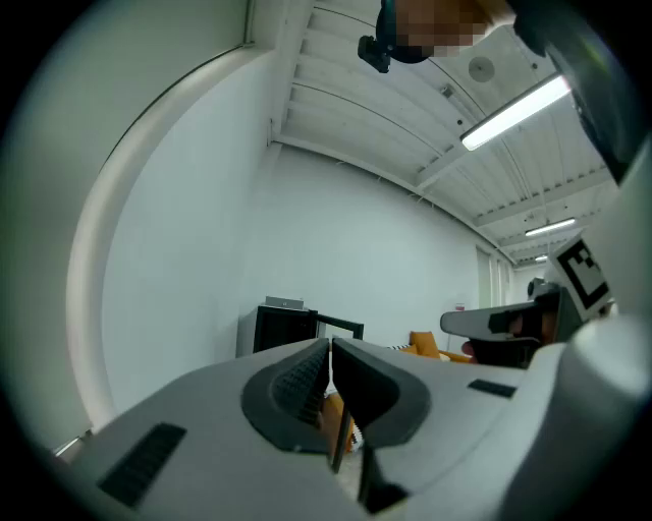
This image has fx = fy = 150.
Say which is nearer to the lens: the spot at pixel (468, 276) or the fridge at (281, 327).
fridge at (281, 327)
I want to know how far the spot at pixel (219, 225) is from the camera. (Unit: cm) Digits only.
86
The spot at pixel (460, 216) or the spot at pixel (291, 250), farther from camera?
spot at pixel (460, 216)
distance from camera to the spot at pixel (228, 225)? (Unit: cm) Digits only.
101
